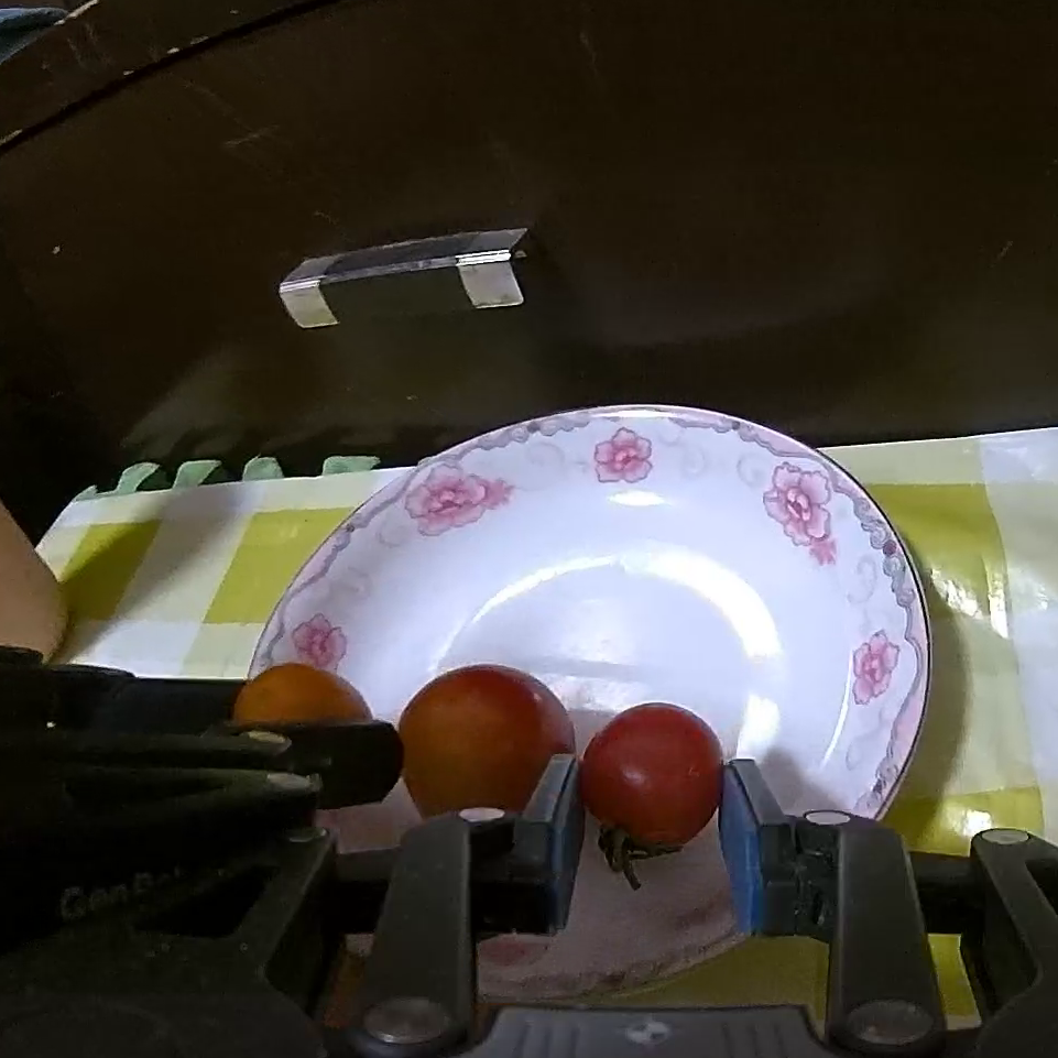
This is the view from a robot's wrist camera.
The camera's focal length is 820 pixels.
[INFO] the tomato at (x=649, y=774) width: 1 in
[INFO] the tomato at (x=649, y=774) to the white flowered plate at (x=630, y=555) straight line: 5 in
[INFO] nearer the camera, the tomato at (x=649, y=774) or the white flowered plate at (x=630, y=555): The tomato
